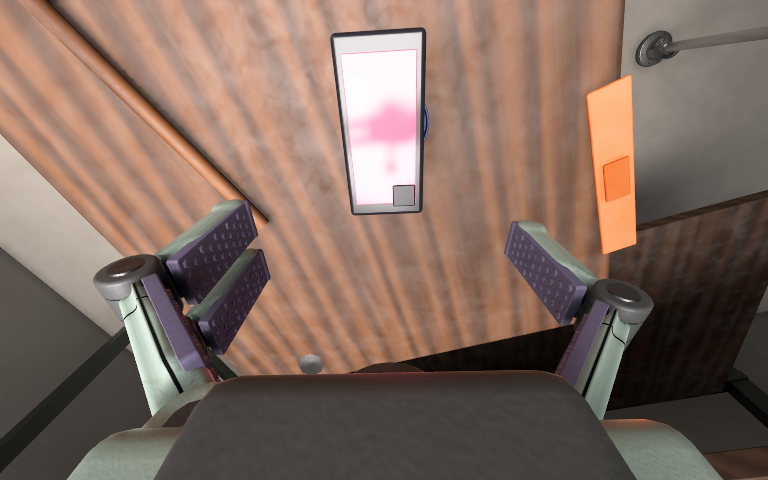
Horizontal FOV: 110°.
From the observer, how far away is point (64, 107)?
0.353 meters

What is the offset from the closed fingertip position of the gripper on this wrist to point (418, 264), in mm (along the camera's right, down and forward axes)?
(60, 43, 336)

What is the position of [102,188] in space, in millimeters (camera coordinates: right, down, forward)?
(-425, -78, 408)

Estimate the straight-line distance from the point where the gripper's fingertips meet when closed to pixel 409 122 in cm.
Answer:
14.6

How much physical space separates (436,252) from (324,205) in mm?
199

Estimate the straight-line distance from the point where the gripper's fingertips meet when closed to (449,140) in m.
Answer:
0.283

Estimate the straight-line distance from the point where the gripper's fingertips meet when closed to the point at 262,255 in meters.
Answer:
0.061

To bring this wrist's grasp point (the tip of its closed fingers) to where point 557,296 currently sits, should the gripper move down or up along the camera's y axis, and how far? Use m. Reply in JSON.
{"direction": "down", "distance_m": 0.021}

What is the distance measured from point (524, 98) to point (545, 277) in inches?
12.79

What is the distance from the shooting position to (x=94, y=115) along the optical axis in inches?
14.07

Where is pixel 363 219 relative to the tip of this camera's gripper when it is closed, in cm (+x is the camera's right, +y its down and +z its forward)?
(-3.2, -3.2, 29.4)

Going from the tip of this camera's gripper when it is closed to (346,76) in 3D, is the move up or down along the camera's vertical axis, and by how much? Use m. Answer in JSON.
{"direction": "up", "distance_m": 0.132}

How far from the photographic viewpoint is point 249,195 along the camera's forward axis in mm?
410

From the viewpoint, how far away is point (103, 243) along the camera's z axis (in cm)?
131.2

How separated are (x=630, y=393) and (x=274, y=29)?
62.11 inches

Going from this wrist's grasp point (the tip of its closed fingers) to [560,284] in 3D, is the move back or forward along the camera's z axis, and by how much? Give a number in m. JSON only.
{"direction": "back", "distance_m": 0.038}

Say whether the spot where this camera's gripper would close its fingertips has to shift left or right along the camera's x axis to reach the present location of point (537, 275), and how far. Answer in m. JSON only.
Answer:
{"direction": "right", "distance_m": 0.061}

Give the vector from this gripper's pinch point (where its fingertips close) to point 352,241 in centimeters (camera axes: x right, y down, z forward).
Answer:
(-5.2, 0.3, 31.5)

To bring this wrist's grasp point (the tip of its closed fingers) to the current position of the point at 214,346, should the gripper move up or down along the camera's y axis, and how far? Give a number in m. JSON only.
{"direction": "down", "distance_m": 0.040}

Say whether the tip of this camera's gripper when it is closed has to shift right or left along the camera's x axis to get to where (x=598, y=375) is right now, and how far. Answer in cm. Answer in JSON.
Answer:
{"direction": "right", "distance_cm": 5.1}
